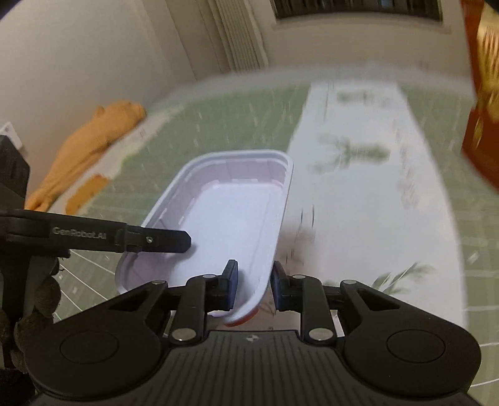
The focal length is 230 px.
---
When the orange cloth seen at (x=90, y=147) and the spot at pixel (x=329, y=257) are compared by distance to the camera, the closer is the spot at pixel (x=329, y=257).
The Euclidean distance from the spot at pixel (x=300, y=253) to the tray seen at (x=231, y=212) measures 144 millimeters.
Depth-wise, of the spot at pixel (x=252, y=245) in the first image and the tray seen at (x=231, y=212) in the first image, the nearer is the spot at pixel (x=252, y=245) in the first image.
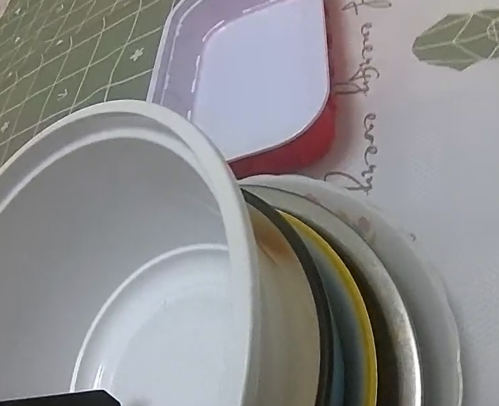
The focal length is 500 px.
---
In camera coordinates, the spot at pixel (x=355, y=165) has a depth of 251 millimeters.
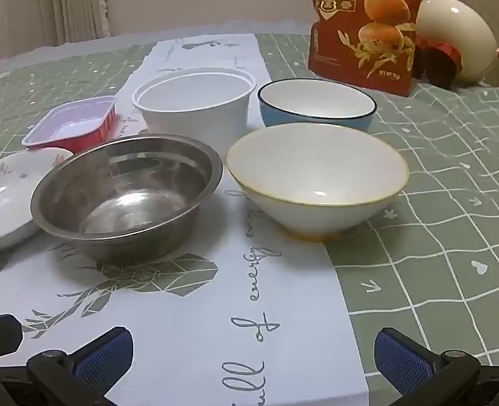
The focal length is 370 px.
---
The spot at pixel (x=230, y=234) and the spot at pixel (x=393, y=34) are 539 millimeters apart.
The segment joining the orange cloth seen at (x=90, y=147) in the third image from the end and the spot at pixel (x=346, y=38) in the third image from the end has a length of 1872 millimeters.
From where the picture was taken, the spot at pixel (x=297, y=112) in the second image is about 288 millimeters away.
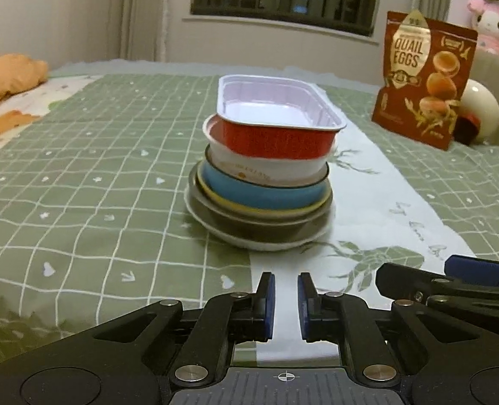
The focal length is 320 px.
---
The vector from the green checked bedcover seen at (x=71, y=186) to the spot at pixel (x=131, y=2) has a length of 2160 millimeters.
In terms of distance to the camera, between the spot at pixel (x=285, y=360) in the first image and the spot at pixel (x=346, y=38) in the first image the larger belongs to the spot at pixel (x=346, y=38) in the first image.
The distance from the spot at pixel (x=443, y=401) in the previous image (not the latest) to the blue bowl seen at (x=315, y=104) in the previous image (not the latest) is 454 millimeters.
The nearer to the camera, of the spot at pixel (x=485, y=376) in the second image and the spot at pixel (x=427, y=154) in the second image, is the spot at pixel (x=485, y=376) in the second image.
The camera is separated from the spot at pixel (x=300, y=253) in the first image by 300 millimeters.
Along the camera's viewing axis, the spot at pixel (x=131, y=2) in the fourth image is 1909 millimeters out.
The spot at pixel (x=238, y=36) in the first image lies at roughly 1588 millimeters from the camera.
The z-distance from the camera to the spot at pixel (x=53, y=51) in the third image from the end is 524 millimeters.
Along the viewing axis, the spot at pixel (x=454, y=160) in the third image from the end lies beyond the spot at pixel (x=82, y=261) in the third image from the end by 62 millimeters.
